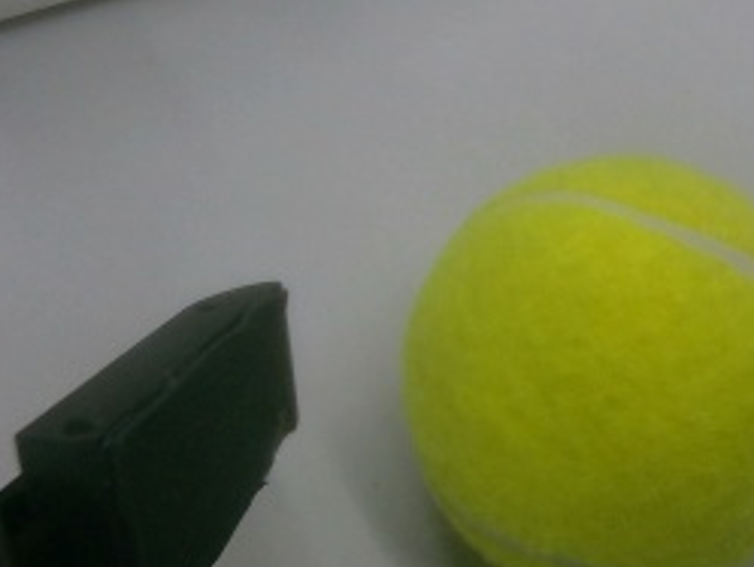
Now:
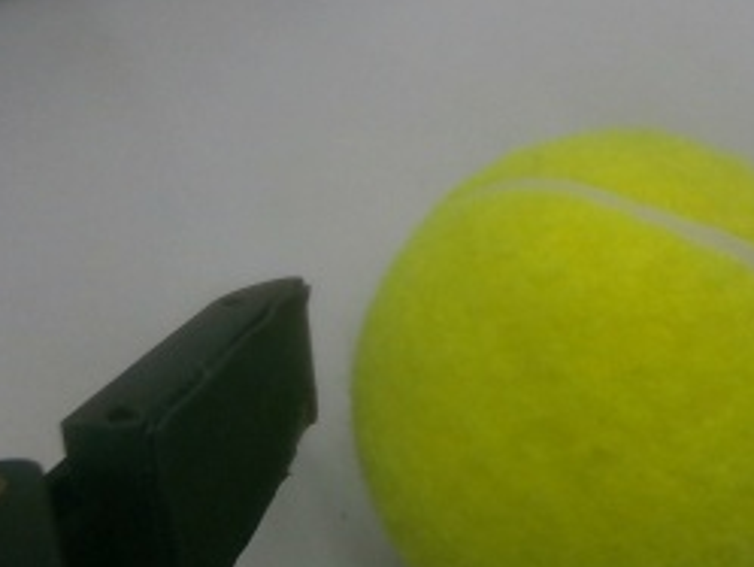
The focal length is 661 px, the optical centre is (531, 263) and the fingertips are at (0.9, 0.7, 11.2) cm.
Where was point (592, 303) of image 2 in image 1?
[606, 287]
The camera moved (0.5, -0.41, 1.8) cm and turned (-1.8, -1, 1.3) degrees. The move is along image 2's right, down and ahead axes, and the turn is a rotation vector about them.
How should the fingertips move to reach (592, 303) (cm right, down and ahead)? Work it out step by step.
Same point in image 1: (606, 287)
Lens distortion: small
Corrected for the turn = (606, 287) rotated by (1.8, 1, -1.3) degrees = (618, 264)
Shift in y = 264 - 303 = -39 px
Pixels from centre = 264 - 263 = 1 px
Depth = (focal length · move down - pixels from centre · move ahead) / shift = (661 · (-0.41) - 1 · 1.8) / (-39) = (-271.01 - 1.8) / (-39) = -272.81 / (-39) = 7.0 cm
Right of the camera = (x - centre x) · depth / focal length = (592 - 531) · 7.0 / 661 = 0.6 cm
Down from the camera = (y - centre y) · depth / focal length = (303 - 263) · 7.0 / 661 = 0.4 cm
Offset = (right, down, depth) - fingertips = (0.6, 0.4, 7.0) - (0.9, 0.7, 11.2) = (-0.3, -0.3, -4.2) cm
Between the fingers? maybe
